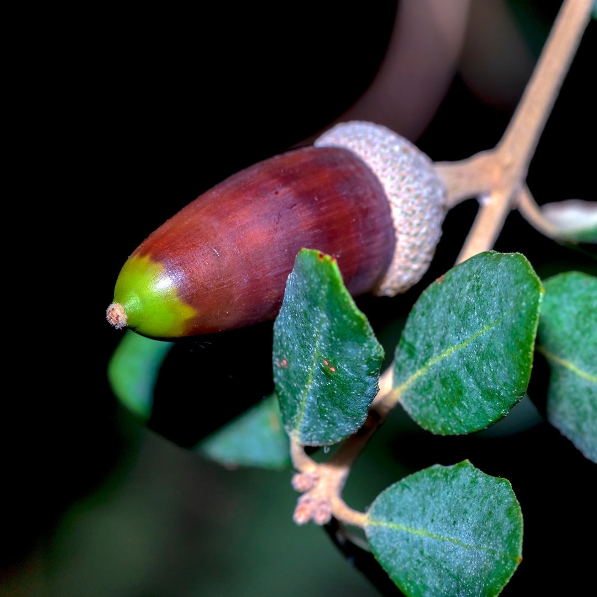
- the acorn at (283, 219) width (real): 0.013 m
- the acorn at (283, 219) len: 0.028 m
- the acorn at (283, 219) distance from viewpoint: 0.072 m
